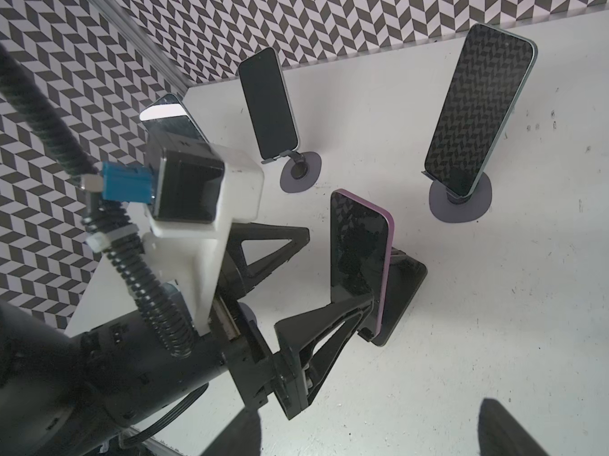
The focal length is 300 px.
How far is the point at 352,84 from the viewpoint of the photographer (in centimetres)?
59.2

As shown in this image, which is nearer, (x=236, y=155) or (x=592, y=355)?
(x=236, y=155)

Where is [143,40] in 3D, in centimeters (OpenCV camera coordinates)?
(-38.0, -42.7, 86.2)

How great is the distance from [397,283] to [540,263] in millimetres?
166

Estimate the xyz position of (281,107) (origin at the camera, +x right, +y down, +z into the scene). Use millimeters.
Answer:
(-27, -169, 484)

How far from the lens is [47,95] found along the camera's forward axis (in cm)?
74.6

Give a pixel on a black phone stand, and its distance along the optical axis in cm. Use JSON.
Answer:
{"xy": [404, 290], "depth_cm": 36.3}

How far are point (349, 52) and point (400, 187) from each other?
368 millimetres

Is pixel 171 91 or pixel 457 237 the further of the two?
pixel 171 91

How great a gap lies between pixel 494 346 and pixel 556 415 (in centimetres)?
7.8

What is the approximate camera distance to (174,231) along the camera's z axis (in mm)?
147

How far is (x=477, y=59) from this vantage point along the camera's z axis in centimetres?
27.1

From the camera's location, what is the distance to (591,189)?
0.302 meters

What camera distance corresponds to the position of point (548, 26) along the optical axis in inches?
16.81

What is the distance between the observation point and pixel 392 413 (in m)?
0.316

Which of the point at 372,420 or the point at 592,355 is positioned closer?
the point at 592,355

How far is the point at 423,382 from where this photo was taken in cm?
31.2

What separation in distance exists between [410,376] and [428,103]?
1.297ft
